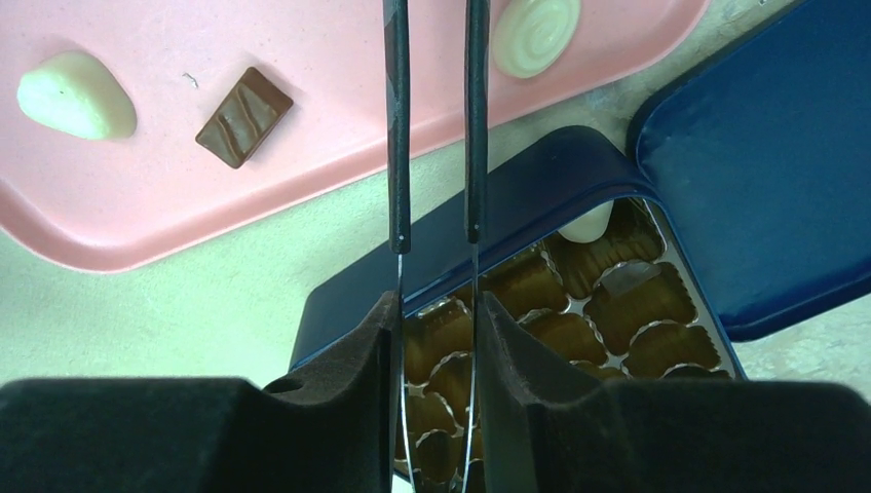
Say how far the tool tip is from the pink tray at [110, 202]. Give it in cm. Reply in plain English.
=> Distance from the fingertips to the pink tray at [110, 202]: 16.3 centimetres.
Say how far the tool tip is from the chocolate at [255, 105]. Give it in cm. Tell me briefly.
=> Distance from the fingertips to the chocolate at [255, 105]: 10.1 centimetres.
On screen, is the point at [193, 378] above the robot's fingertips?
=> No.
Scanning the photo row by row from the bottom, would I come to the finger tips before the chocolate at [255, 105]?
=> Yes.
